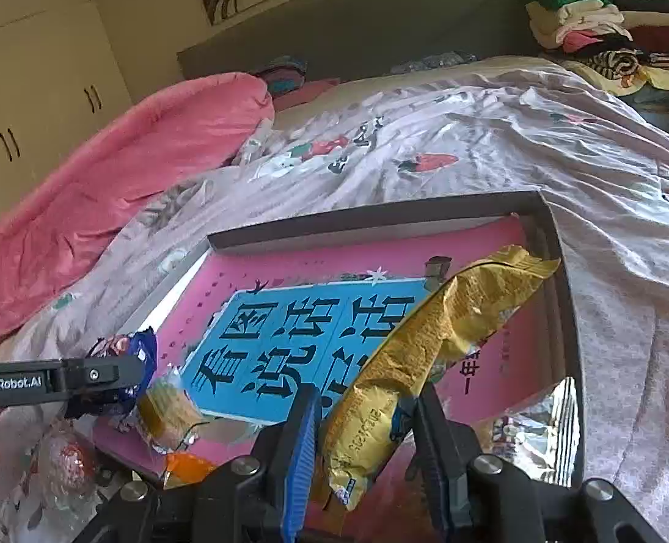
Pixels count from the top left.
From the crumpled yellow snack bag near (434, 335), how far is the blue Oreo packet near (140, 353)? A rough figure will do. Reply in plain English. In the real scene, the crumpled yellow snack bag near (434, 335) and the blue Oreo packet near (140, 353) are separated by 7in, point to point.
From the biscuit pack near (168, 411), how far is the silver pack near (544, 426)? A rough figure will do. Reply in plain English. In the real scene, the biscuit pack near (168, 411) and the silver pack near (544, 426) are separated by 7in, point to point.
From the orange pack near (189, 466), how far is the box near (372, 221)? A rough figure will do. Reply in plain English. In the real scene, the orange pack near (189, 466) and the box near (372, 221) are separated by 9in, point to point.
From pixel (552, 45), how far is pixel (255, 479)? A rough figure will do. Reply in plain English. In the real scene, pixel (552, 45) and pixel (255, 479) are separated by 70in, point to point.
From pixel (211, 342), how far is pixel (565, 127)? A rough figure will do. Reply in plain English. In the real scene, pixel (211, 342) and pixel (565, 127) are separated by 19in, point to point.
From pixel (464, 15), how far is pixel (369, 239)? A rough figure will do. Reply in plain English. In the real scene, pixel (464, 15) and pixel (369, 239) are separated by 73in, point to point.
